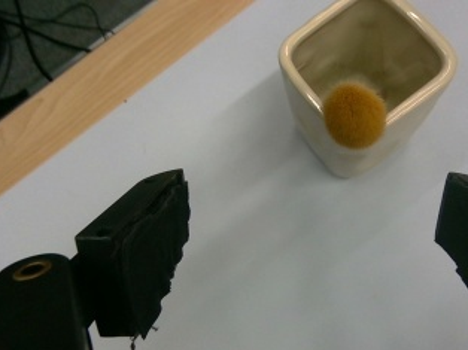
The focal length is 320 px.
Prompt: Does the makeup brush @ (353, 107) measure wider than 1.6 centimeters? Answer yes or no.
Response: yes

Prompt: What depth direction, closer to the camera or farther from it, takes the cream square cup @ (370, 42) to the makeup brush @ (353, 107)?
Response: closer

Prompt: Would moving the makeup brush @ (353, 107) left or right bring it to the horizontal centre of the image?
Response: left

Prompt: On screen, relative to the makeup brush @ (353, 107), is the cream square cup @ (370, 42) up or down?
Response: up

